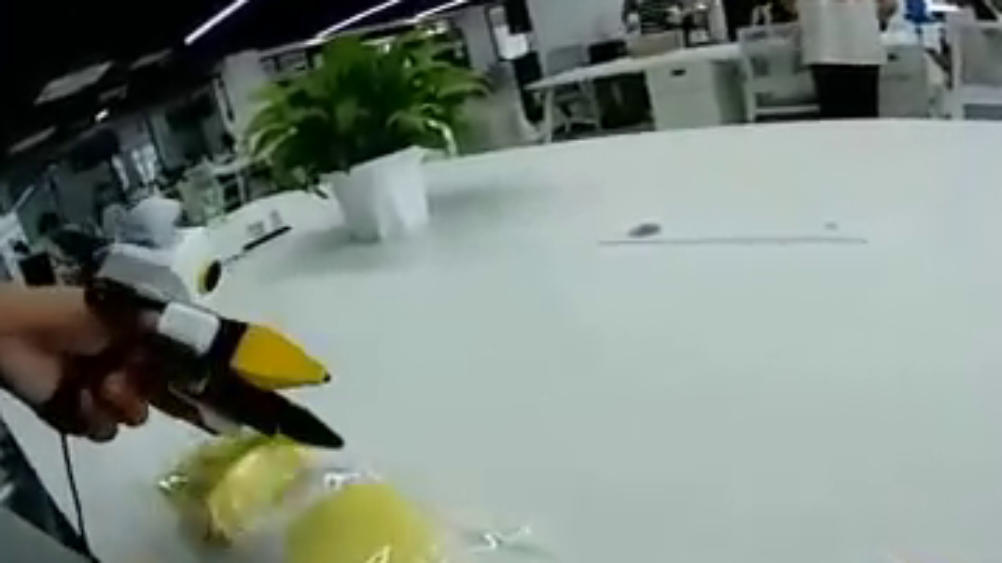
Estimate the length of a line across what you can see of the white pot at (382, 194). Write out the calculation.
Real span ≈ 13.9 cm
Edges: (340, 207), (425, 191)
Span in the image = √((425 - 340)² + (207 - 191)²) = 86 px
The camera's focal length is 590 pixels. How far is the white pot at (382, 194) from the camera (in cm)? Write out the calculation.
Distance = focal length × real span / span in the image = 590 × 13.9 / 86 = 95.4 cm
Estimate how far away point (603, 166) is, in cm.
99.3
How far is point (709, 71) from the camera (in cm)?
282.8
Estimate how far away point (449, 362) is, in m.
0.50
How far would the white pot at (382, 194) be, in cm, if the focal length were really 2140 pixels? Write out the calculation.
Distance = focal length × real span / span in the image = 2140 × 13.9 / 86 = 345.9 cm
